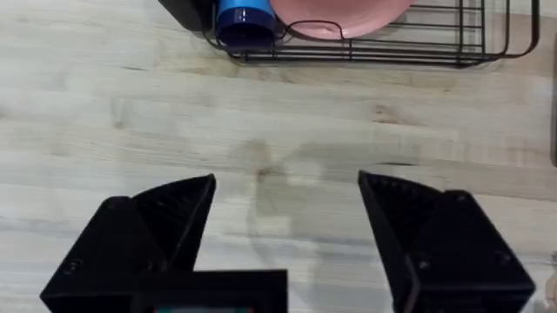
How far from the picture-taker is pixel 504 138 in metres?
0.452

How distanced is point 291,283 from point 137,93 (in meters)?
0.350

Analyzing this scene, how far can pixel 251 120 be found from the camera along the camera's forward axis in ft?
1.498

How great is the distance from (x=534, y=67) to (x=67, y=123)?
0.679 meters

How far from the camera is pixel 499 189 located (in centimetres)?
44.9

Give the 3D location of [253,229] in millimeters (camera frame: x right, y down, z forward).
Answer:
(-41, 111, 451)

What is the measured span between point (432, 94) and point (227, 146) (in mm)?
303

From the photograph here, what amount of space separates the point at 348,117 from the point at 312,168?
89 mm

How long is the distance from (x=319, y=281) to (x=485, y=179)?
0.274 m

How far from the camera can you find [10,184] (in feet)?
1.502

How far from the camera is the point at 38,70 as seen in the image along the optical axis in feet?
1.523

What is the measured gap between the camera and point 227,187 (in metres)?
0.453

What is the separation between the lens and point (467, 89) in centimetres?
45.5

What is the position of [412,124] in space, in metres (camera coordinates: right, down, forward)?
(0.185, -0.039, 0.454)

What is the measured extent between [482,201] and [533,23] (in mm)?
233

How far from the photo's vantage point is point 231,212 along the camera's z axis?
1.483 feet

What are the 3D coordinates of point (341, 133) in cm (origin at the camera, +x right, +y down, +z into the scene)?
(8.5, -2.7, 45.4)

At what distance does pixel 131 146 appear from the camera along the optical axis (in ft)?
1.501
